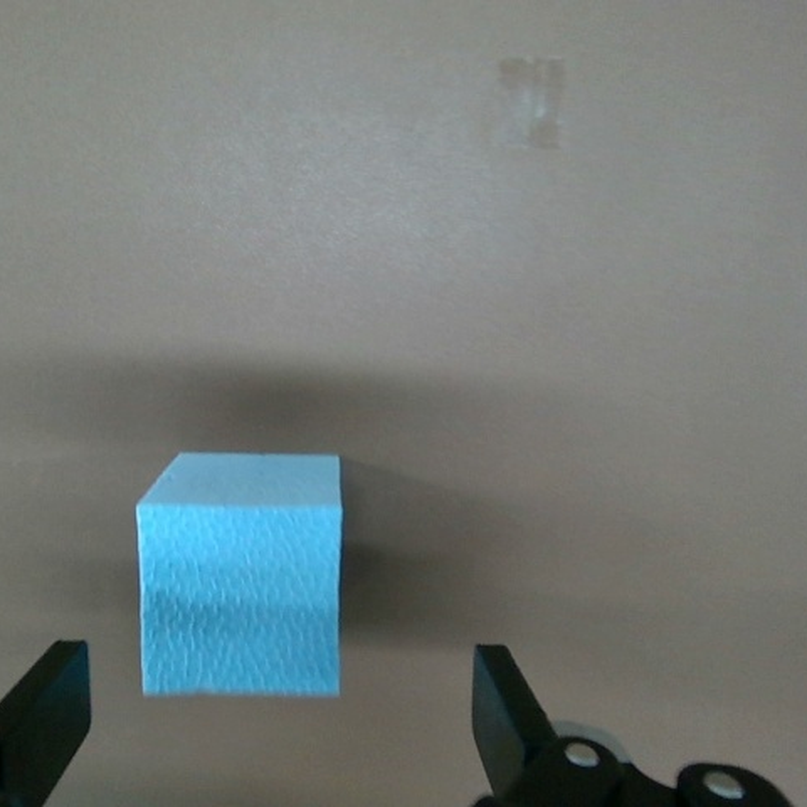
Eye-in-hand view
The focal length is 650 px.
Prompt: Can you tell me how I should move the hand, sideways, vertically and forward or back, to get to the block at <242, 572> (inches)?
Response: Left by 0.4 inches, up by 0.8 inches, forward by 0.1 inches.

